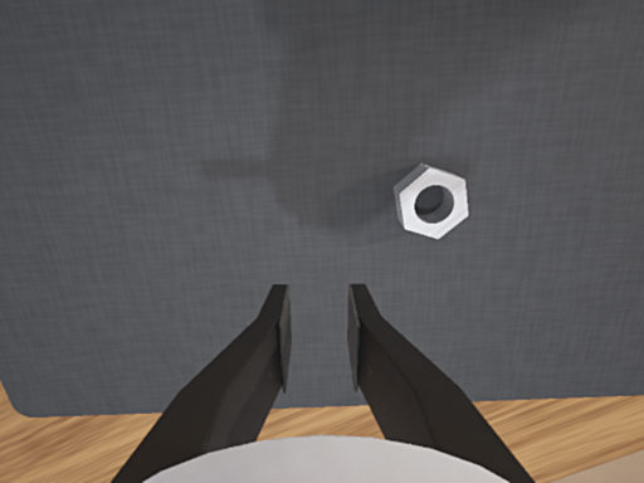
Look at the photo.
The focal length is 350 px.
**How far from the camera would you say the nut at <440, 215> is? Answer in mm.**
about 187 mm

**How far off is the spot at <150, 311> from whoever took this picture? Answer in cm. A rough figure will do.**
about 22 cm

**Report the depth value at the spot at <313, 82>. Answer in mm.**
about 173 mm

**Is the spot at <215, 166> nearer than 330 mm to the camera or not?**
yes

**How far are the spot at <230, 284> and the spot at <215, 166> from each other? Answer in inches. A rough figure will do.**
about 3 in

